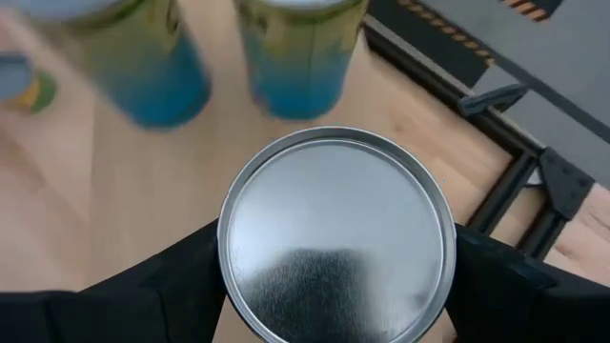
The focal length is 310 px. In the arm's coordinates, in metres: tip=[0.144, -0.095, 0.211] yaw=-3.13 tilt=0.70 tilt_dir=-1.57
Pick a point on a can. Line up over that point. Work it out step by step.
Can: pixel (335, 234)
Where the gripper would land: (334, 227)
Error right in the image ≈ -0.001 m
Error up in the image ≈ -0.005 m
Image right, in the arm's axes = (cos(yaw), sin(yaw)) = (cos(-3.13), sin(-3.13)) = (-1.000, -0.012)
Image up, in the arm's axes = (-sin(yaw), cos(yaw)) = (0.012, -1.000)
Move = error right × image right + error up × image up = -0.001 × (-1.000, -0.012) + (-0.005) × (0.012, -1.000) = (0.001, 0.005) m
Target = tip + move = (0.144, -0.095) + (0.001, 0.005) = (0.145, -0.090) m
Distance to move = √(0.001² + 0.005²) = 0.005 m
Lined up already (within 0.02 m)? 0.005 < 0.02, so yes
